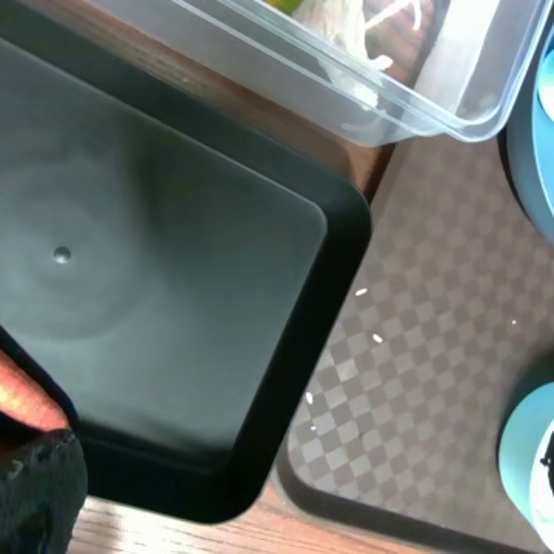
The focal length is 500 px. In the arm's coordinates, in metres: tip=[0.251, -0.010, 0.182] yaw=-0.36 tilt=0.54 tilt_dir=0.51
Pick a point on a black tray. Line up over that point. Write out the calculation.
Black tray: pixel (140, 243)
Spot straight below the gripper: (185, 320)
Gap right in the picture ≈ -0.023 m
Gap up in the picture ≈ 0.042 m
Picture right, in the arm's axes = (cos(yaw), sin(yaw)) = (cos(-0.36), sin(-0.36)) = (0.936, -0.352)
Picture up, in the arm's axes = (-sin(yaw), cos(yaw)) = (0.352, 0.936)
Move = gap right × picture right + gap up × picture up = -0.023 × (0.936, -0.352) + 0.042 × (0.352, 0.936) = (-0.007, 0.047) m
New position = tip + move = (0.251, -0.010) + (-0.007, 0.047) = (0.244, 0.037) m
Distance to move = √((-0.007)² + 0.047²) = 0.048 m
Lined up before moving (within 0.02 m)? 0.048 ≥ 0.02, so no
